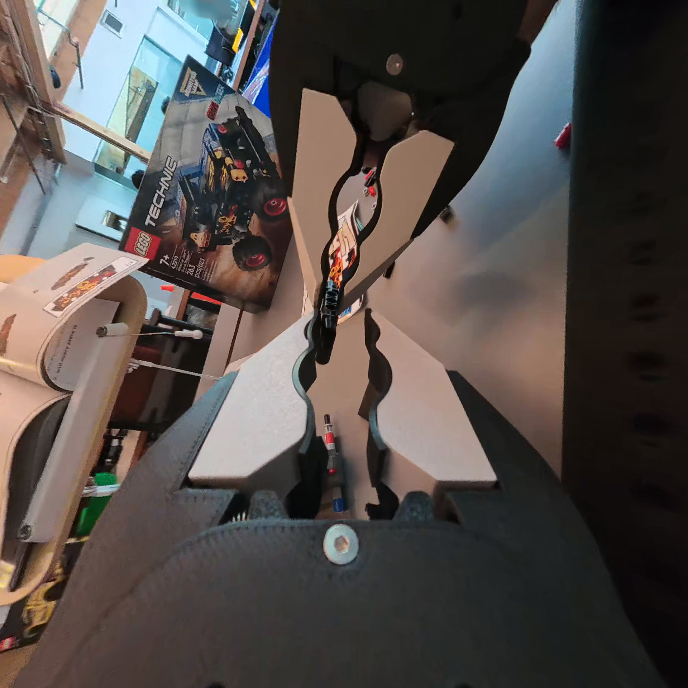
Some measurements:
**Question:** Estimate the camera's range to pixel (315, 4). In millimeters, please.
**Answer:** 96 mm

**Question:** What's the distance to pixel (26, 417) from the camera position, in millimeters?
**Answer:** 260 mm

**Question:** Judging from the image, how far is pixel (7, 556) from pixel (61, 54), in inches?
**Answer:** 310.0 in

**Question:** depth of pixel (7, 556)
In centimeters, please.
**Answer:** 26.0 cm

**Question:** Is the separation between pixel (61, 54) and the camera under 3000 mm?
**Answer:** Nope

